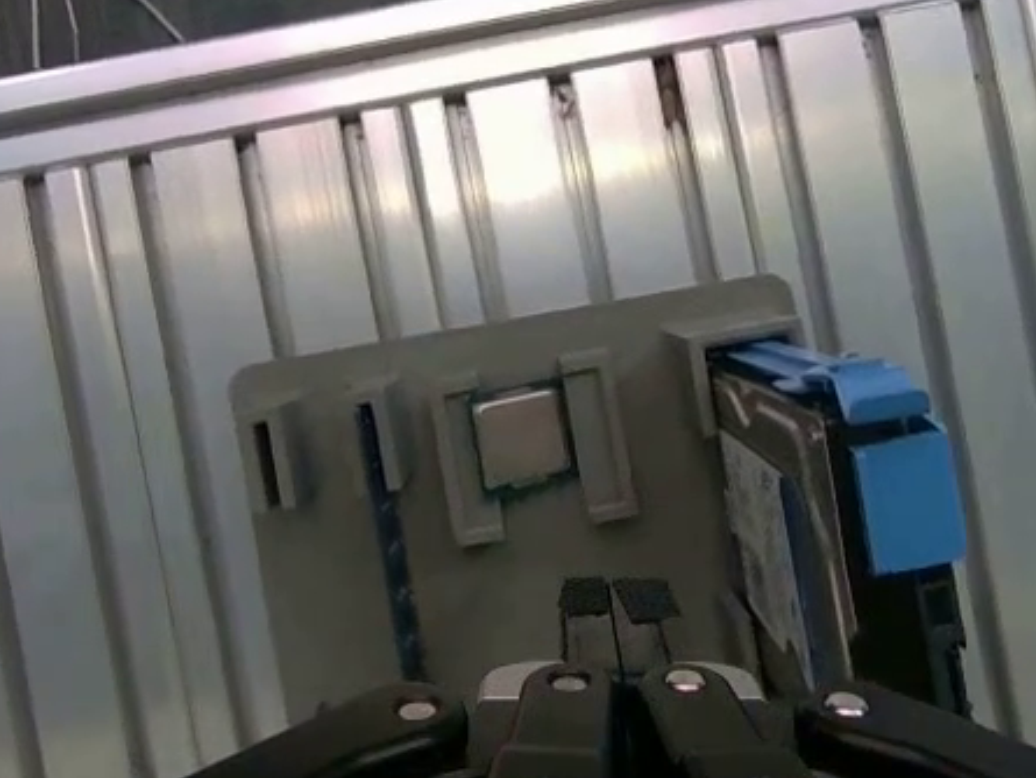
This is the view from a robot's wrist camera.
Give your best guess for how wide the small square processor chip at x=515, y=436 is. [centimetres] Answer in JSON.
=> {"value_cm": 3.0}
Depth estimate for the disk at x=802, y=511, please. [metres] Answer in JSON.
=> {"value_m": 0.214}
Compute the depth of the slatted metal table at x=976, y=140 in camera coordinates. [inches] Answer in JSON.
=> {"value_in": 13.8}
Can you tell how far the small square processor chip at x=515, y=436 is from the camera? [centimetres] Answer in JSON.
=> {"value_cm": 32.5}
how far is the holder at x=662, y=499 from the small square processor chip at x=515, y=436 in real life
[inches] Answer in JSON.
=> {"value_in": 2.3}
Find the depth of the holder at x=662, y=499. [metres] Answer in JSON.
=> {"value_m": 0.333}
